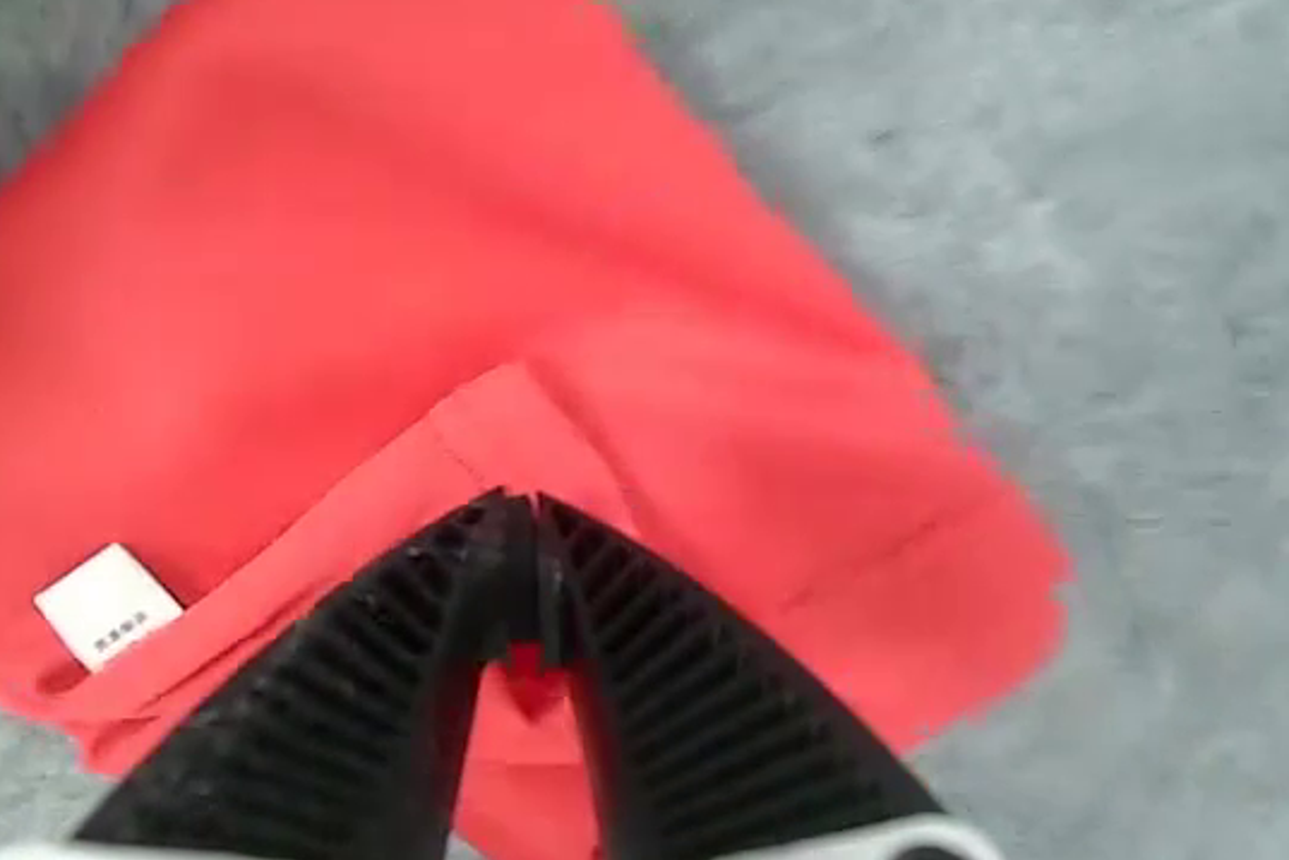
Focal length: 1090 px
(1) What distance is the white label at (102,606) from the camera at? In m, please.
Solution: Roughly 0.192 m.
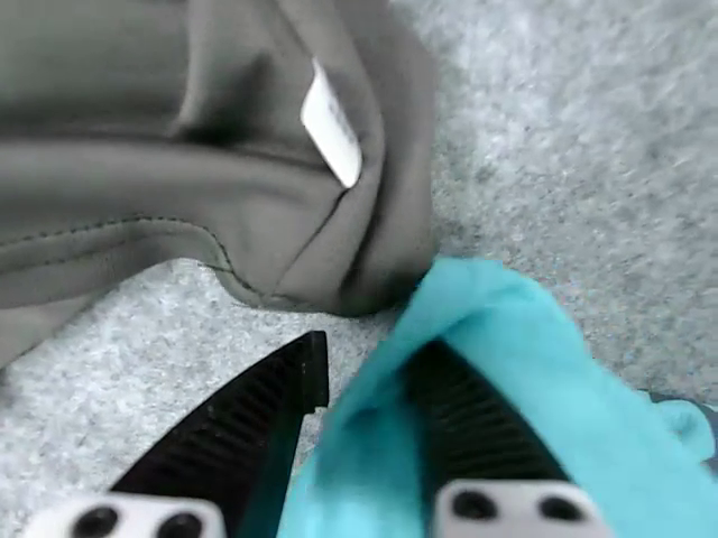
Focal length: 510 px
(2) What distance is the white label at (331,122) from the camera at? In m, please.
Solution: Roughly 0.076 m.
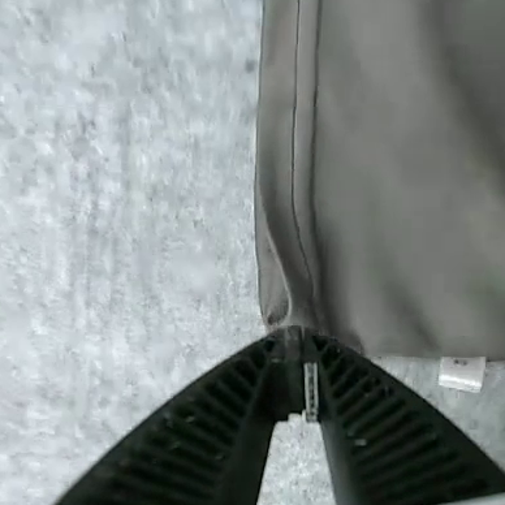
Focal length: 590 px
(3) What distance is the small white tag at (460,374) from the camera at? In m, please.
Solution: Roughly 0.222 m.
